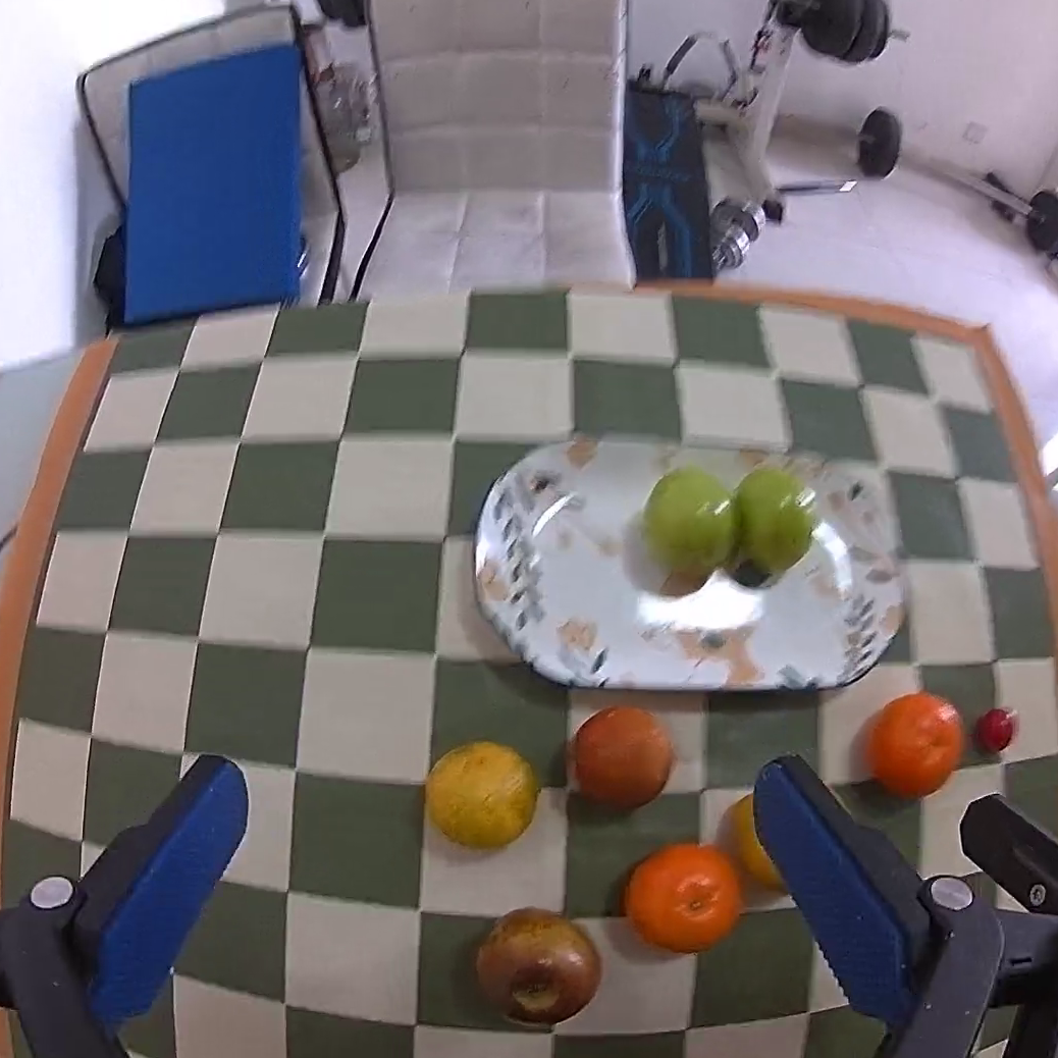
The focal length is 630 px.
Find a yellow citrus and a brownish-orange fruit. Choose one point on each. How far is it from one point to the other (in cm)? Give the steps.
Yellow citrus: pixel (480, 794), depth ≈ 28.9 cm
Brownish-orange fruit: pixel (621, 756), depth ≈ 29.2 cm
Offset across the image ≈ 7.1 cm
Depth offset = 29.2 − 28.9 = 0.3 cm
Distance = √(offset across the image² + depth offset²) = √(7.1² + 0.3²) = 7.1 cm
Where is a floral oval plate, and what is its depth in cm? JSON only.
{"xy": [545, 578], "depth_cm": 37.0}
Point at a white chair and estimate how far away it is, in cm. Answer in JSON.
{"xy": [504, 160], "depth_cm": 88.4}
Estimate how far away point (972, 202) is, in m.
1.62
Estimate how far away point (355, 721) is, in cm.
35.3
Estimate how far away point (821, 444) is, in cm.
40.6
